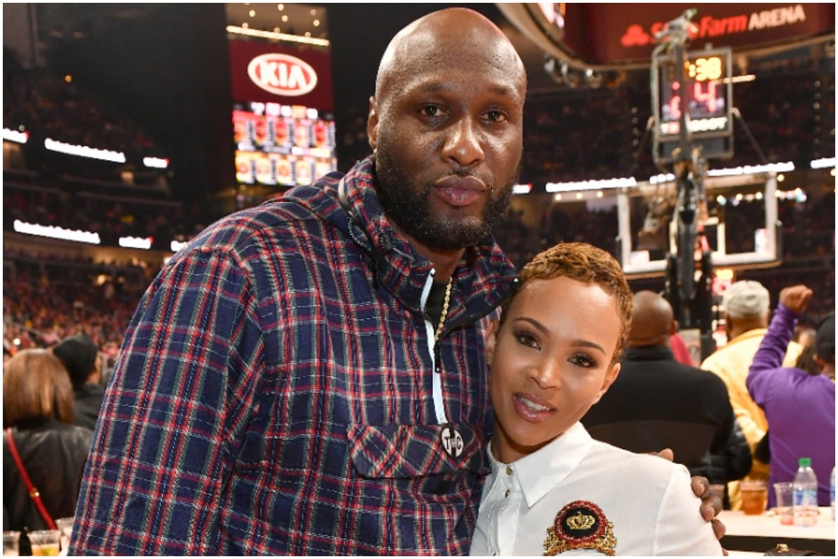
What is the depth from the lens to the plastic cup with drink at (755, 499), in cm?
392.6
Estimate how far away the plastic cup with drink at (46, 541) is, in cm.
338.9
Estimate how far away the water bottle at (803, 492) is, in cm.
370.7
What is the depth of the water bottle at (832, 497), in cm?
411.7
